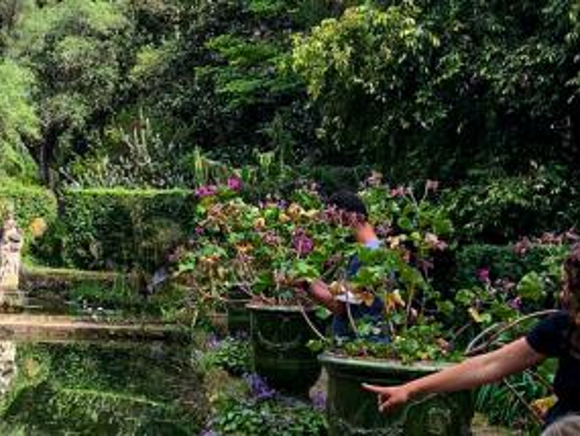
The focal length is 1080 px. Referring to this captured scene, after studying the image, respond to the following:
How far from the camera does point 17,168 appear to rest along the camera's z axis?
2635 cm

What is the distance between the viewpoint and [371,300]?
13.2 feet

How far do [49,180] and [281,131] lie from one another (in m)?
11.5

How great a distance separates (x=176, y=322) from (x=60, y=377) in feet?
9.73

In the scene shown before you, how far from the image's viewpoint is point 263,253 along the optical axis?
243 inches

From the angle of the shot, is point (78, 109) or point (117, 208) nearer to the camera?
point (117, 208)

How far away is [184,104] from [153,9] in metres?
3.92

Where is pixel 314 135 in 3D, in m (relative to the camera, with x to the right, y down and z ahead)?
(0.40, -1.40, 18.43)

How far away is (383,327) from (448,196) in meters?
5.35

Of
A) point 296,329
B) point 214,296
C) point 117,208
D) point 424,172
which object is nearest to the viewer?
point 296,329

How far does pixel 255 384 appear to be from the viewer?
6.25m

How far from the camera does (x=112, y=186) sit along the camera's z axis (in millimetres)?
19967

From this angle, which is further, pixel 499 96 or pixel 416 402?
pixel 499 96

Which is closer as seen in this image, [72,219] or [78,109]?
[72,219]

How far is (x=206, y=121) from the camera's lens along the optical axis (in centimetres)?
2181

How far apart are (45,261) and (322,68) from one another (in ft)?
32.1

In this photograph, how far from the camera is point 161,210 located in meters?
17.9

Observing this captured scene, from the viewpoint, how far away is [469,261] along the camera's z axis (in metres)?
7.60

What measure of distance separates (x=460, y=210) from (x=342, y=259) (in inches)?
180

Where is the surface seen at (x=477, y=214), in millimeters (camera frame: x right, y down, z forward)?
(1540, -25, 9167)

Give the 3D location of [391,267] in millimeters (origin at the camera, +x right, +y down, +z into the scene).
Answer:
(368, 182, 3997)

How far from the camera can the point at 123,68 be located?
2564 cm

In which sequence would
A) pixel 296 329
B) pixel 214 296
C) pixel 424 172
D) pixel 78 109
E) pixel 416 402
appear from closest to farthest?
pixel 416 402 < pixel 296 329 < pixel 214 296 < pixel 424 172 < pixel 78 109
